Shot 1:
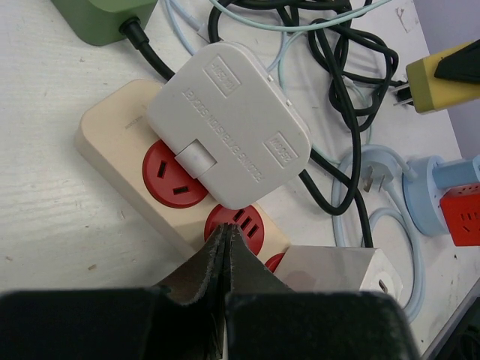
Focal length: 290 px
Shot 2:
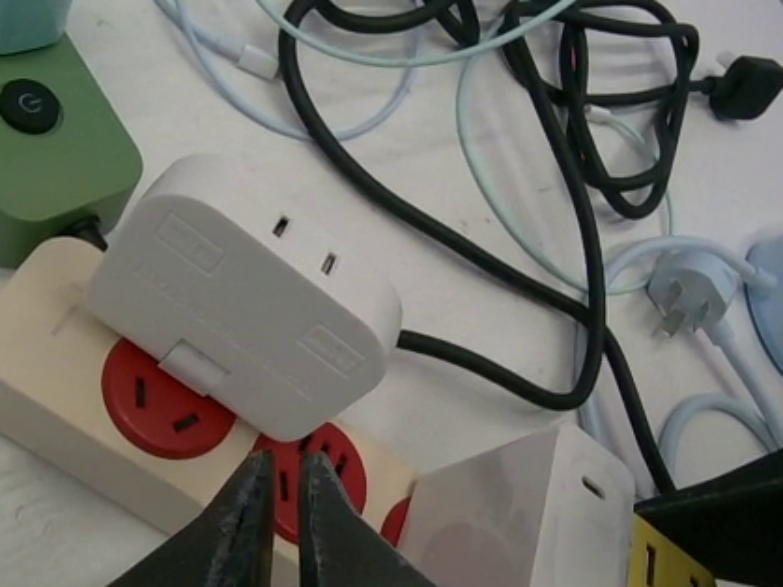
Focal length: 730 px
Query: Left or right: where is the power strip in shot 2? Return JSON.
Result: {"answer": "left"}
